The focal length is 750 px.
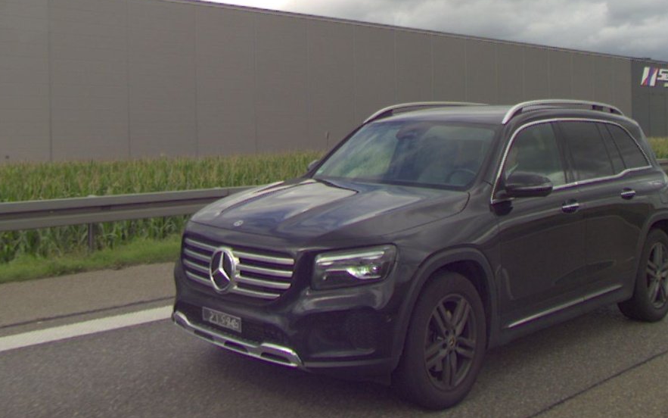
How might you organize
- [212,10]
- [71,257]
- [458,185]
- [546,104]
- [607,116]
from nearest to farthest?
1. [546,104]
2. [607,116]
3. [458,185]
4. [71,257]
5. [212,10]

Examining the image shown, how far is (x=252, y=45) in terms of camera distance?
238 feet

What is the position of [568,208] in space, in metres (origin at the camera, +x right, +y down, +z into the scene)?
(1.46, -0.02, 5.02)

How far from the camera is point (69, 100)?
5868 centimetres

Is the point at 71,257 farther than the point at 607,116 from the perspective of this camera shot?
Yes

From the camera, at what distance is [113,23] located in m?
61.0

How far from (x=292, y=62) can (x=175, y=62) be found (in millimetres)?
14725

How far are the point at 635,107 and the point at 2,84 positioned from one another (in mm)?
55923

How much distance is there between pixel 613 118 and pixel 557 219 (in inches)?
54.2

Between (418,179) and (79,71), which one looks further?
(79,71)

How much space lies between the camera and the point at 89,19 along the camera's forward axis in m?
59.3

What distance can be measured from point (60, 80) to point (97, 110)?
13.4 feet

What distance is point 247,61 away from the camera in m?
72.4

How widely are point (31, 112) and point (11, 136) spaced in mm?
2447

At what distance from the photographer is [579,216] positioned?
5.40 m

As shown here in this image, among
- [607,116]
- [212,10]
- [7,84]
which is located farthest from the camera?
[212,10]

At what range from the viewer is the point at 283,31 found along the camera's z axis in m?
75.4

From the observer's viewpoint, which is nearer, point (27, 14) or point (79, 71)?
point (27, 14)

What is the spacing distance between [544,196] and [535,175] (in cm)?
14

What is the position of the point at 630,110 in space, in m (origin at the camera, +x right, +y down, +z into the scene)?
(2.53, -0.84, 6.83)

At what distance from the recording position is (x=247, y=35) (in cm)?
7214

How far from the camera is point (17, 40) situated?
5499 centimetres

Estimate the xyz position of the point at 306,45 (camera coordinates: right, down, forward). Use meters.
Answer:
(-2.95, -16.53, 78.32)
